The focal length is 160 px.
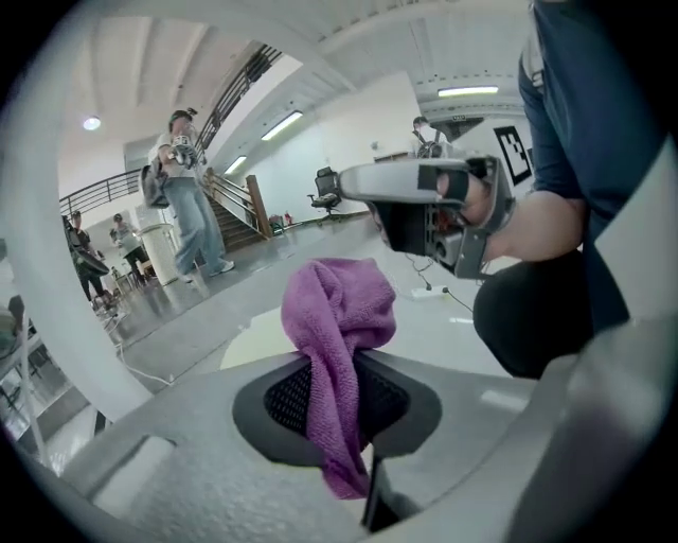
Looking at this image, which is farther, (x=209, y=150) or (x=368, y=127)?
(x=209, y=150)

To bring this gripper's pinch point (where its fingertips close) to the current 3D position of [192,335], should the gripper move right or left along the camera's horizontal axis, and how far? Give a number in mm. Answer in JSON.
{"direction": "left", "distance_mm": 809}

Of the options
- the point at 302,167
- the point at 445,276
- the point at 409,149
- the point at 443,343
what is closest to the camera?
the point at 443,343

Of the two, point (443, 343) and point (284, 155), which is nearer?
point (443, 343)

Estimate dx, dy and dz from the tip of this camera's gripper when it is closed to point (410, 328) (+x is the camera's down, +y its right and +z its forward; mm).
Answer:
(221, 338, 570)

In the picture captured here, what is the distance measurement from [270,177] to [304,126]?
1.675m

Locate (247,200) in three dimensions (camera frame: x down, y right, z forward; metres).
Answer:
(-1.484, -1.921, 3.050)

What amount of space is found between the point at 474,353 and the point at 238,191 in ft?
14.644

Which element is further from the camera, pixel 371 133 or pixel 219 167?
pixel 219 167

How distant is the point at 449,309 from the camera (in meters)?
0.714

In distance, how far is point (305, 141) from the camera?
2973 mm

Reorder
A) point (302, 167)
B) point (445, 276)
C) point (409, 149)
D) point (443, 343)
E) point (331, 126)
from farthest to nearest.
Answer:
point (302, 167) → point (331, 126) → point (409, 149) → point (445, 276) → point (443, 343)

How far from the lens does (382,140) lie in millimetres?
2295

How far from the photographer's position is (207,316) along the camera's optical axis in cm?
75.4

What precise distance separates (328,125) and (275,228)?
257.1cm

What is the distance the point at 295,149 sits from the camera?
3180mm

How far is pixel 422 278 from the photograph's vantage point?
1.041 meters

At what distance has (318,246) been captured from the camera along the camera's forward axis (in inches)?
60.16

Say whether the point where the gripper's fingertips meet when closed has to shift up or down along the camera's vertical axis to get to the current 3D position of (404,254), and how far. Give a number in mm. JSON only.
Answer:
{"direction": "up", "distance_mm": 208}

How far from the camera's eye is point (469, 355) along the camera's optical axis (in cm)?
46.1

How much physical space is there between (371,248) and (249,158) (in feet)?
15.757

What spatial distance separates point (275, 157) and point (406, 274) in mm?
4337

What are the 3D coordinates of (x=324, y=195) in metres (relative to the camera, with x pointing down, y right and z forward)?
(-1.399, -0.218, 2.864)

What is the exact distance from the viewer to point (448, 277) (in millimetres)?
973

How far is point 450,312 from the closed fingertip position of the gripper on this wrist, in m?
0.831

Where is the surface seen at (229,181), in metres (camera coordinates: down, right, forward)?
(-2.051, -2.497, 3.057)

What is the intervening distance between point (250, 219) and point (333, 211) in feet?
6.497
